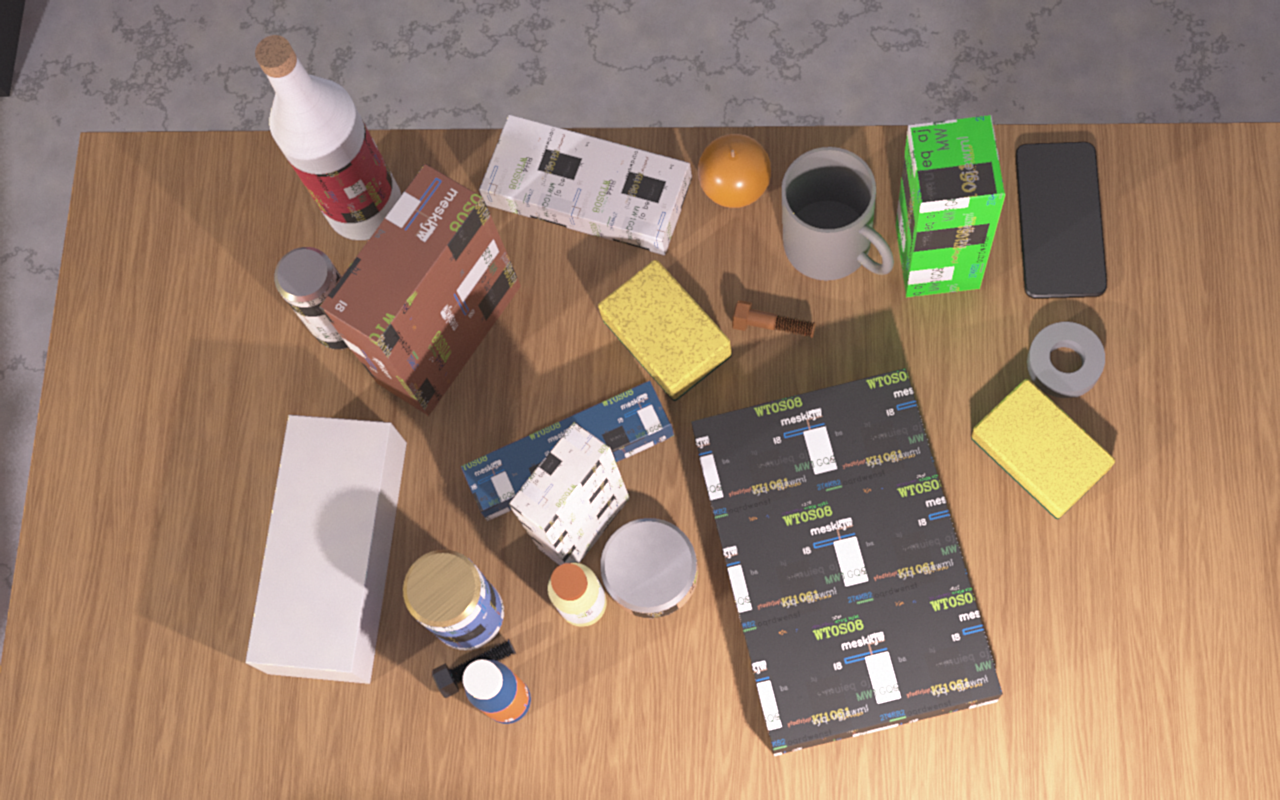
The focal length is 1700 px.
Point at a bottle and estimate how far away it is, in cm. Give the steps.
Position in the image: (496, 691)
Opposite edges: (480, 709), (512, 672)
Span in pixels = √((512 - 480)² + (709 - 672)²) = 49 px
True span ≈ 4.0 cm
Depth = focal length × true span / span in pixels = 1700 × 4.0 / 49 = 138.8 cm
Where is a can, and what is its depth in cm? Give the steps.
Position in the image: (649, 568)
Opposite edges: (649, 518), (649, 617)
Span in pixels = 617 - 518 = 99 px
True span ≈ 8.8 cm
Depth = focal length × true span / span in pixels = 1700 × 8.8 / 99 = 151.1 cm
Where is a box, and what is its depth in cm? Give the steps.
Position in the image: (844, 563)
Opposite edges: (805, 393), (889, 727)
Span in pixels = √((889 - 805)² + (727 - 393)²) = 344 px
True span ≈ 30.0 cm
Depth = focal length × true span / span in pixels = 1700 × 30.0 / 344 = 148.3 cm
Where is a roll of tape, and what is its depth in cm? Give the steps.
Position in the image: (1071, 340)
Opposite edges: (1049, 393), (1082, 326)
Span in pixels = √((1082 - 1049)² + (393 - 326)²) = 75 px
True span ≈ 7.1 cm
Depth = focal length × true span / span in pixels = 1700 × 7.1 / 75 = 160.9 cm
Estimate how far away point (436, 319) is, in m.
1.483
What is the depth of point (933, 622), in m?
1.441
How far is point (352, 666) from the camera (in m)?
1.459
